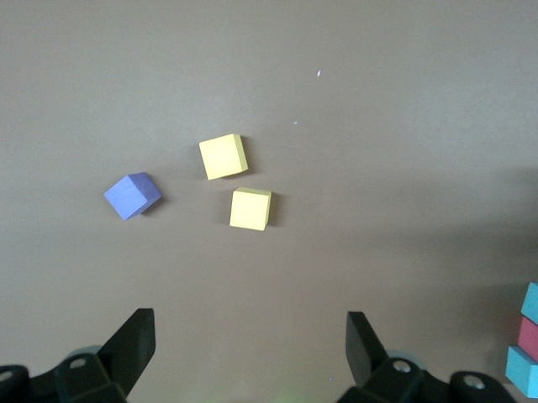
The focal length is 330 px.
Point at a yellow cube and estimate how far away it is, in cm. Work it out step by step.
Pixel: (223, 153)
Edges: (218, 138), (228, 175)
Apparent size = √((228 - 218)² + (175 - 138)²) = 38 px
Actual size ≈ 6.3 cm
Distance = focal length · actual size / apparent size = 330 · 6.3 / 38 = 54.7 cm
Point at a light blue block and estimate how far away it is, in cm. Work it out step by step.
Pixel: (135, 192)
Edges: (115, 208), (150, 180)
Apparent size = √((150 - 115)² + (208 - 180)²) = 45 px
Actual size ≈ 8.0 cm
Distance = focal length · actual size / apparent size = 330 · 8.0 / 45 = 58.7 cm
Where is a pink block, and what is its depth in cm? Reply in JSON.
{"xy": [524, 343], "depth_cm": 59.4}
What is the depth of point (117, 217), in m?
0.64
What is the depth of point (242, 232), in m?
0.62
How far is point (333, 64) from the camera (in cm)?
55.4
